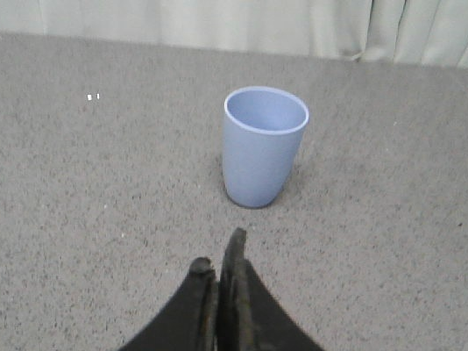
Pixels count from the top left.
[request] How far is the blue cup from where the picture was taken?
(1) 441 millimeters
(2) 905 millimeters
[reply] 1
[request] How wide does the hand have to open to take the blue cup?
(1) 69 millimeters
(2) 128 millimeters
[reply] 1
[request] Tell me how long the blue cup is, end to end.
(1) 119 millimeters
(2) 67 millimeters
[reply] 1
